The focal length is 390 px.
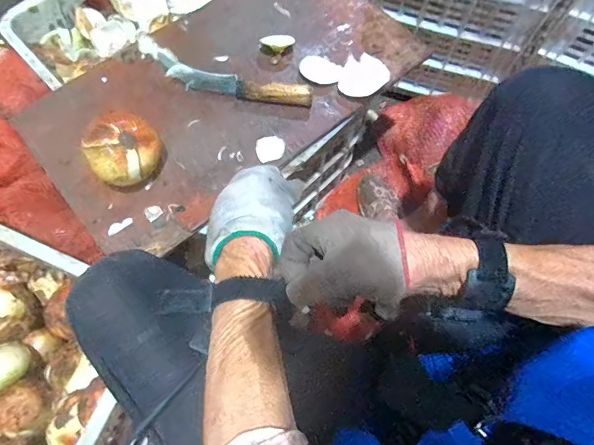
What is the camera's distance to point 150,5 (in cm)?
69.5

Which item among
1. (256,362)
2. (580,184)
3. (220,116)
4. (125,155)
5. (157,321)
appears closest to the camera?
(256,362)

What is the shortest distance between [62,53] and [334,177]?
1.665ft

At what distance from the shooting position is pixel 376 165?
2.758ft

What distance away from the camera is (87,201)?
19.01 inches

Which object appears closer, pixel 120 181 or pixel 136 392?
pixel 136 392

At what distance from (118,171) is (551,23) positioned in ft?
2.339

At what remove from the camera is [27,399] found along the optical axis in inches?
22.86

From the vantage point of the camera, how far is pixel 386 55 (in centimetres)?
58.1

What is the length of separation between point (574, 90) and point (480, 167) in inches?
4.18

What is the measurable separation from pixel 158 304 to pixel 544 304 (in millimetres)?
302

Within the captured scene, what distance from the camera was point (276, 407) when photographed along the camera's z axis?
241mm

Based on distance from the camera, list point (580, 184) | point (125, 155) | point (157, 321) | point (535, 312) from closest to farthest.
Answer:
point (535, 312) → point (157, 321) → point (580, 184) → point (125, 155)

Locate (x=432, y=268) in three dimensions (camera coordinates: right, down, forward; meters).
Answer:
(0.097, 0.033, 0.275)

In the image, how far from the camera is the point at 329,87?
21.50 inches

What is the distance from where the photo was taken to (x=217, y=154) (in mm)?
507

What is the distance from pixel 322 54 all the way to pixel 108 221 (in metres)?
0.386

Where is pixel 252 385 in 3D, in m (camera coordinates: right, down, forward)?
(-0.028, 0.103, 0.245)

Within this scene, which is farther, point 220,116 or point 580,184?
point 220,116

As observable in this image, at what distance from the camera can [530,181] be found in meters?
0.384

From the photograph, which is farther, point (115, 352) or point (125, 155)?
point (125, 155)

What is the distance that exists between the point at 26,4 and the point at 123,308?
59.9 cm

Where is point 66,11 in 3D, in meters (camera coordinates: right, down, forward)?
(-0.392, -0.359, 0.656)
